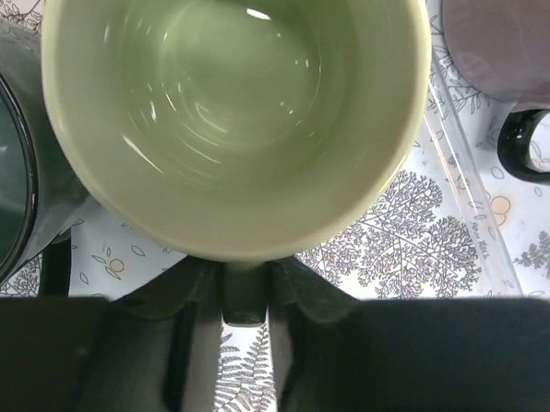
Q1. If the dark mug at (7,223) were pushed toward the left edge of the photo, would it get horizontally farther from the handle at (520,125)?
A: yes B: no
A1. A

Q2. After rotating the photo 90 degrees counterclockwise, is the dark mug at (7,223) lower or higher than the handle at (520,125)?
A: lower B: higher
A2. A

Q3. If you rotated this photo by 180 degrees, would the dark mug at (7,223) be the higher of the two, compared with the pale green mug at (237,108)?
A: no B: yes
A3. B

